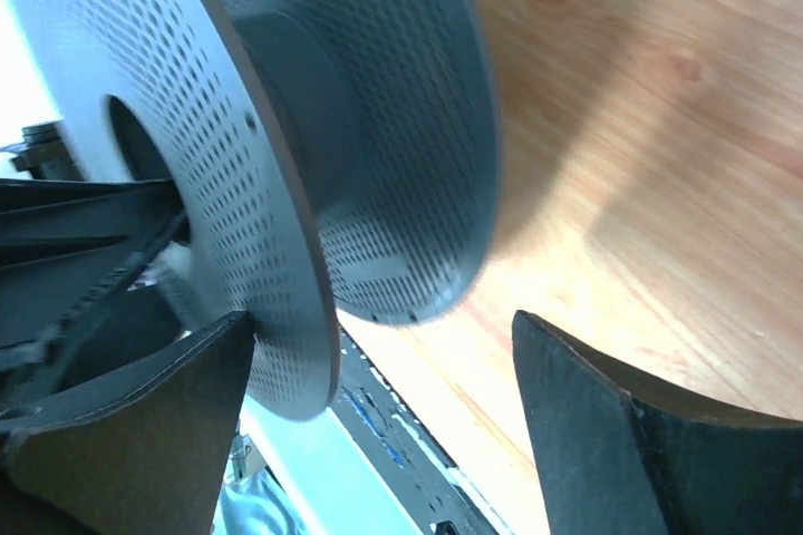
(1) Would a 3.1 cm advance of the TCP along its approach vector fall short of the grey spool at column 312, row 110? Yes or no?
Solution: Yes.
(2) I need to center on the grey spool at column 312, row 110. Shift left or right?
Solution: Left.
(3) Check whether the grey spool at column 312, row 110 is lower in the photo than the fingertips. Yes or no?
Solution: No.
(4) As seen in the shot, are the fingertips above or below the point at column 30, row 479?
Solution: Above.
